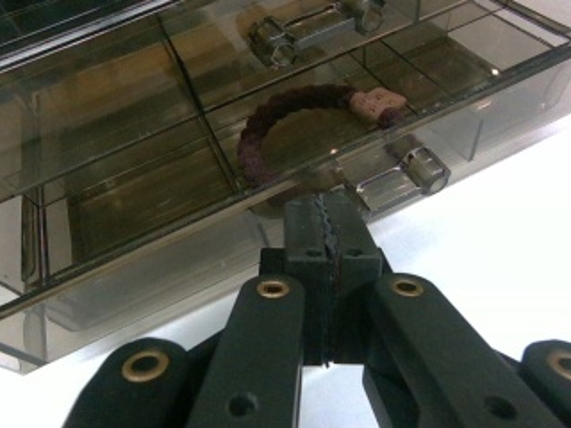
### Say the depth of the spot at pixel (x=488, y=293). [metres]
0.138 m

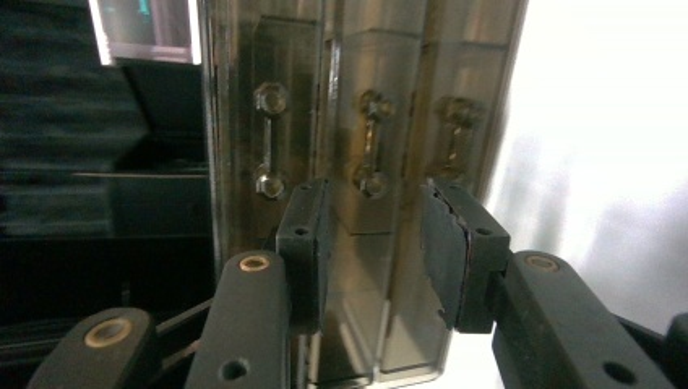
### Say the depth of the spot at pixel (x=391, y=128). [metres]
0.122 m

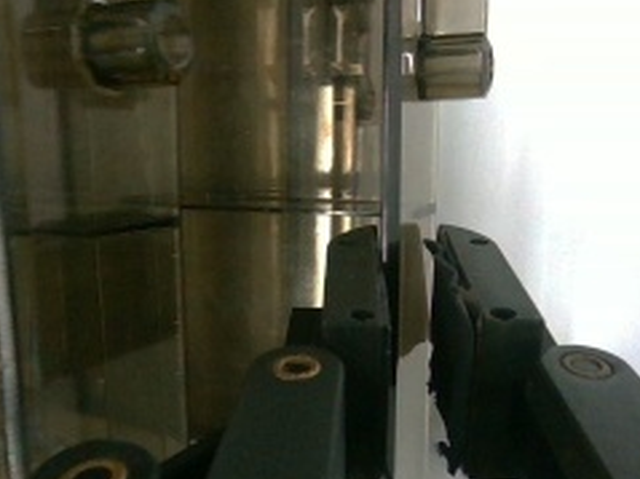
### Say the depth of the spot at pixel (x=536, y=260). [metres]
0.137 m

